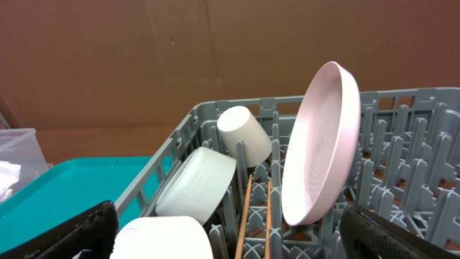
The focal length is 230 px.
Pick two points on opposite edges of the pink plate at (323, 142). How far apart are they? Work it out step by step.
Real span ≈ 14.9 cm
Opposite edges: (301, 224), (343, 67)
Apparent span = √((343 − 301)² + (224 − 67)²) = 163 px
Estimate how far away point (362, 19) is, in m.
0.495
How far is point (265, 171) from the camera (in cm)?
38.1
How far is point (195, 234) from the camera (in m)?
0.187
